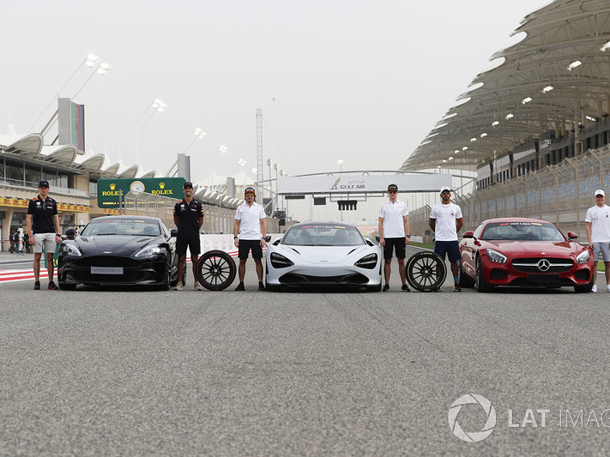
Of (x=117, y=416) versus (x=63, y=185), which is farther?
(x=63, y=185)

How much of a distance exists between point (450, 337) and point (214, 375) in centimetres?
232

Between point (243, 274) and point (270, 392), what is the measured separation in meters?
6.96

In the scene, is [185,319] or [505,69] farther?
[505,69]

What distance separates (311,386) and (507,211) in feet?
80.9

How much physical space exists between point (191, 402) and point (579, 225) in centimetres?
1766

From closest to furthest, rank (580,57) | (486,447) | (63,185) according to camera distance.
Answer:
(486,447)
(580,57)
(63,185)

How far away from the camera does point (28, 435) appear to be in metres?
3.02

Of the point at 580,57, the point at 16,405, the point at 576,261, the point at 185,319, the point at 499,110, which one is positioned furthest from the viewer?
the point at 499,110

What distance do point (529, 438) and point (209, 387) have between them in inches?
69.9

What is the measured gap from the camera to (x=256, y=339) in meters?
5.65

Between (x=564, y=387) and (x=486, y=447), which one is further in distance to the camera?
(x=564, y=387)

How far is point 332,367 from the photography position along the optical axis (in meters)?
4.47

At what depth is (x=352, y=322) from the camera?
6.67 meters

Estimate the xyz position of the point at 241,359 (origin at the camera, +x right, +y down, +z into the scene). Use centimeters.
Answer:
(-44, 91, 474)

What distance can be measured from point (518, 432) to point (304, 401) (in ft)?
3.61

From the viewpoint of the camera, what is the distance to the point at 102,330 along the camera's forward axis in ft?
20.1

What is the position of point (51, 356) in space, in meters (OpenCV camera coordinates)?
(-1.80, 0.91, 4.89)

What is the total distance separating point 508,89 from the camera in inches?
1421

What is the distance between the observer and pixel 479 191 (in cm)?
3337

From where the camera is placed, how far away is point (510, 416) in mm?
3295

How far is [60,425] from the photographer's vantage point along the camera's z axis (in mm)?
3174

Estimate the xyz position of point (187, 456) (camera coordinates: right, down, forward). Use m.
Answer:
(-0.47, 0.91, 2.75)
